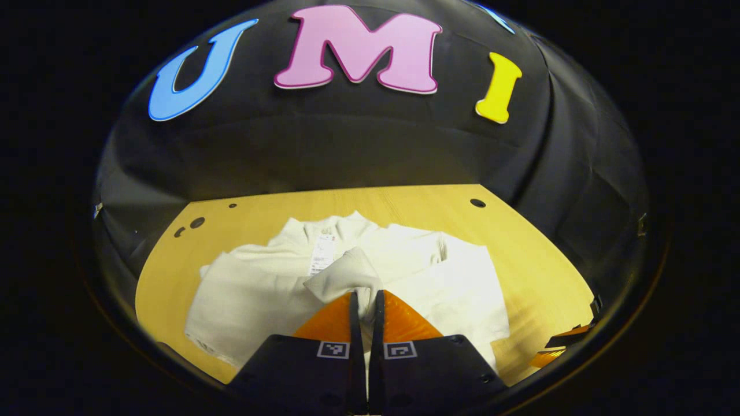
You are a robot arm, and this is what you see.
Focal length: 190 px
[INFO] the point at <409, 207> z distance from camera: 17.5 inches
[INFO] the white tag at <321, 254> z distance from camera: 12.4 inches
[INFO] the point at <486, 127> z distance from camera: 16.5 inches
